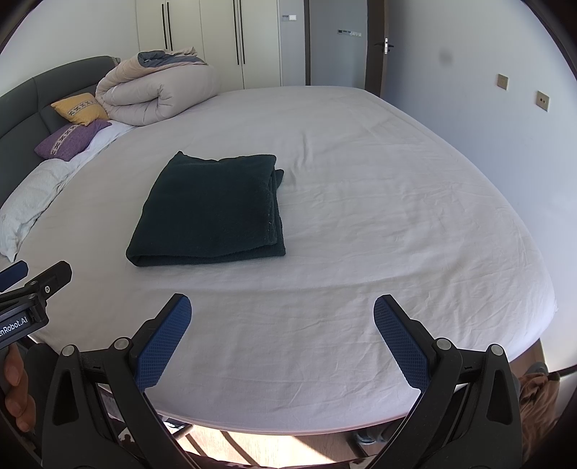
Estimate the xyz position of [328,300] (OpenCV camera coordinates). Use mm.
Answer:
(53, 76, 236)

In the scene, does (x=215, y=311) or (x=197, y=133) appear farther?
(x=197, y=133)

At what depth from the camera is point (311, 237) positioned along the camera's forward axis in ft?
1.003

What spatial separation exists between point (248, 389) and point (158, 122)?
3.849ft

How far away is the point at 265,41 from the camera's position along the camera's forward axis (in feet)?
5.303

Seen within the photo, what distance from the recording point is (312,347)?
0.651 ft

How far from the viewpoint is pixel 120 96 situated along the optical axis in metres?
0.833

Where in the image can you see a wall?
(505, 144)

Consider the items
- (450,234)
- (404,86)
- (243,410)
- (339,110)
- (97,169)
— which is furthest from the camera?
(404,86)

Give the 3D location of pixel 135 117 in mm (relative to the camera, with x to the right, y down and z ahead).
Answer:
(-802, -635, 918)

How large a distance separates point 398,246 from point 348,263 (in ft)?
0.275

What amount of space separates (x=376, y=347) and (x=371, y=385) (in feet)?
0.135

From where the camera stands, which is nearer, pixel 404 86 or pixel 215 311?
pixel 215 311

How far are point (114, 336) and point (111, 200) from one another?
369mm

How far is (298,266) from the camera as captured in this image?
273 millimetres

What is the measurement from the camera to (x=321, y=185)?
1.297ft

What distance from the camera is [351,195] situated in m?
0.371

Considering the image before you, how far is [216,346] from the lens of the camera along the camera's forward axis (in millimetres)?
203
